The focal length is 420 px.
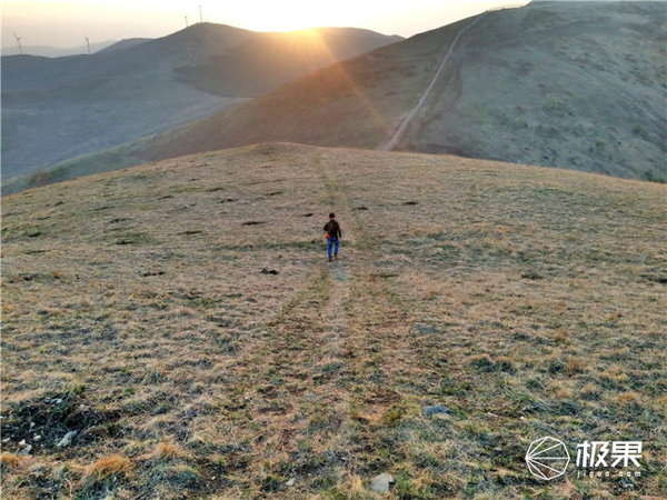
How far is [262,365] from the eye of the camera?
12.0 m

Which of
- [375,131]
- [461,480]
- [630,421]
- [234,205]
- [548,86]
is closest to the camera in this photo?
[461,480]

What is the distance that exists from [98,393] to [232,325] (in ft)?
15.4

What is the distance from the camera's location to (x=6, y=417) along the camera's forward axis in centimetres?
1005

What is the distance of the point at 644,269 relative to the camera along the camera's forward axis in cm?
1972

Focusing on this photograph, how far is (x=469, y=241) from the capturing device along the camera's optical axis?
23.5 metres

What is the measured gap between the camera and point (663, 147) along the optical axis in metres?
64.6

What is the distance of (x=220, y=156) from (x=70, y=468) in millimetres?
46072

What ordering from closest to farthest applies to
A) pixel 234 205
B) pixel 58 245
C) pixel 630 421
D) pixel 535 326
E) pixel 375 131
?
pixel 630 421 → pixel 535 326 → pixel 58 245 → pixel 234 205 → pixel 375 131

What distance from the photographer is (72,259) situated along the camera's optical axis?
24.0 meters

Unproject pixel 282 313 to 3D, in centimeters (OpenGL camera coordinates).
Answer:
(-186, -235, -1556)

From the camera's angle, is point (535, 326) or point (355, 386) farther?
point (535, 326)

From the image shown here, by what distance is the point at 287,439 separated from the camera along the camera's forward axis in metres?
9.09

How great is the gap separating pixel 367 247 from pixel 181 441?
1610 cm

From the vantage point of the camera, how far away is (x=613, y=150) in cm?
6084

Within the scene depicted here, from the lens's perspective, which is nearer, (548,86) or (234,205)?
(234,205)

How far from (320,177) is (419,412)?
30965 mm

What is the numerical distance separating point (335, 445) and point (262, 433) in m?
1.64

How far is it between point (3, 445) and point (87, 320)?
6550mm

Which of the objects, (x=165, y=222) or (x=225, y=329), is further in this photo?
(x=165, y=222)

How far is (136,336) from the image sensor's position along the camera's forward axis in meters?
14.0

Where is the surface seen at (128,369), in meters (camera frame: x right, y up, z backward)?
(-5.75, -3.35, -11.85)

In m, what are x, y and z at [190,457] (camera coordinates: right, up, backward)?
(-2.90, -4.21, -8.59)
